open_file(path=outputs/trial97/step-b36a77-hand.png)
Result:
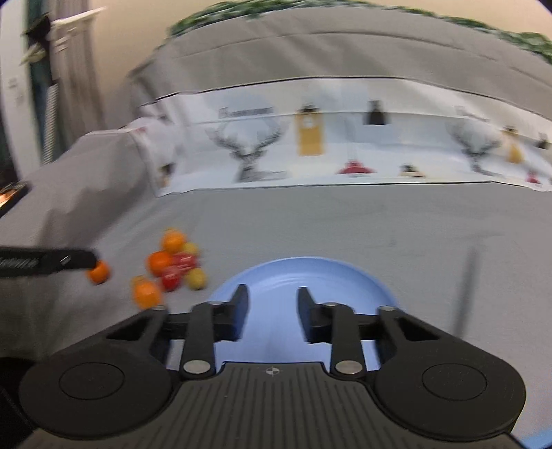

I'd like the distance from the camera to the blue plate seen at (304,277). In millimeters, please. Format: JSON {"value_mm": 303}
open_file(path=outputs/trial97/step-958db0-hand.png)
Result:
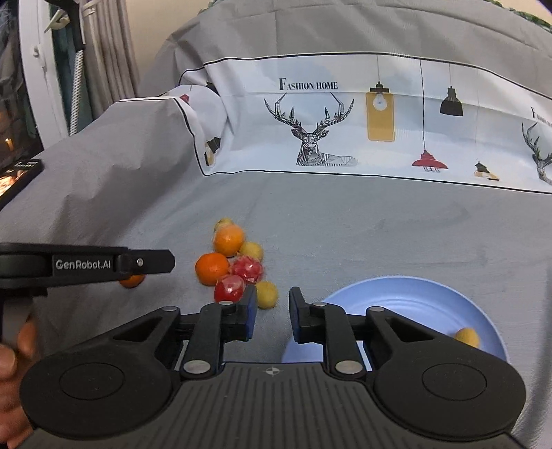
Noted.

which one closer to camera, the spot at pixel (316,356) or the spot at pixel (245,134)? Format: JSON {"value": "spot at pixel (316,356)"}
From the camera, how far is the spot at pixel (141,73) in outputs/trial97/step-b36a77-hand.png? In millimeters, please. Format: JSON {"value_mm": 590}
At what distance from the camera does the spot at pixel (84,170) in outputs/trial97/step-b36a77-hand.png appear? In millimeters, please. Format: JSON {"value_mm": 352}
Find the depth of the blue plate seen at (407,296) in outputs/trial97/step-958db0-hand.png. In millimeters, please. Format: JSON {"value_mm": 221}
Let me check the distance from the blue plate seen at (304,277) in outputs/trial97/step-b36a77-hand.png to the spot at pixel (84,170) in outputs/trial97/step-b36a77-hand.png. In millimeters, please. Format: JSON {"value_mm": 401}
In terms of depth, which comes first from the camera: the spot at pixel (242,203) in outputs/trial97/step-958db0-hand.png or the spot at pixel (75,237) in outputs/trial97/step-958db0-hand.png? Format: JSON {"value": "spot at pixel (75,237) in outputs/trial97/step-958db0-hand.png"}
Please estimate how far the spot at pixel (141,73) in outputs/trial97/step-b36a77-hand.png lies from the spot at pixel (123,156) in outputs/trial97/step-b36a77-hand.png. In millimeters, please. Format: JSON {"value_mm": 364}
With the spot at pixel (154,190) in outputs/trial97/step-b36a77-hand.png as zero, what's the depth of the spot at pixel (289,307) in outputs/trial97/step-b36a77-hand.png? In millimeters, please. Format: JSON {"value_mm": -284}
